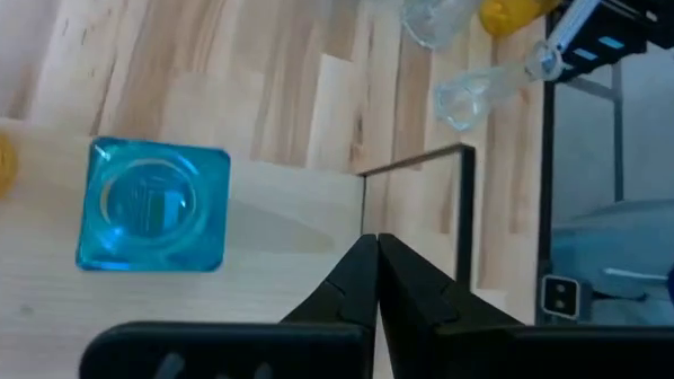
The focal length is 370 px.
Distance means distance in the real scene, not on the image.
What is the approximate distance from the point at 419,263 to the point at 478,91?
423 mm

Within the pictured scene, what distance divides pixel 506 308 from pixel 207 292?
13.64 inches

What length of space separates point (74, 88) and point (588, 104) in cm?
231.9

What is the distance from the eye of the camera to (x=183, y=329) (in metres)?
0.035

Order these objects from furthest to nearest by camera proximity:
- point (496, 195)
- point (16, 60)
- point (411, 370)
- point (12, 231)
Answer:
point (496, 195), point (16, 60), point (12, 231), point (411, 370)

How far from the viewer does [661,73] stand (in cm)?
221.0

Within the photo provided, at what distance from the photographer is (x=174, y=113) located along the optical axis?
0.323 metres

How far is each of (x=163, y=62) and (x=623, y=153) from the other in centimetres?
242.9

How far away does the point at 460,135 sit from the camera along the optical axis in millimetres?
435

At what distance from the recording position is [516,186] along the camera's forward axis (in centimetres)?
46.0

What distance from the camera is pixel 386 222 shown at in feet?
1.270

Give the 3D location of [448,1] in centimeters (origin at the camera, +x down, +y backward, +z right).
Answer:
(-21.6, -41.2, 12.8)

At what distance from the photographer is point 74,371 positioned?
0.796ft

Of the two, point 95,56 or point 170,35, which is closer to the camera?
point 95,56

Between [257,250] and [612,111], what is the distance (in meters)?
2.415

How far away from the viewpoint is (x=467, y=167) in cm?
20.8

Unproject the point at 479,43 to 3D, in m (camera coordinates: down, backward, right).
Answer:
(-0.188, -0.462, 0.184)

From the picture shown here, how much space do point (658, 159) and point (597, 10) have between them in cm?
214.8

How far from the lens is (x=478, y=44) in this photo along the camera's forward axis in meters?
0.461

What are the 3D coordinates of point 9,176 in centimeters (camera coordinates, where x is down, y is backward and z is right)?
(-0.8, -23.4, -20.7)

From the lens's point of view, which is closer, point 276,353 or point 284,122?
point 276,353

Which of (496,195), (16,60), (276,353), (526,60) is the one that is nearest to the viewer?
(276,353)

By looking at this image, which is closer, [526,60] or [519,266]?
[519,266]
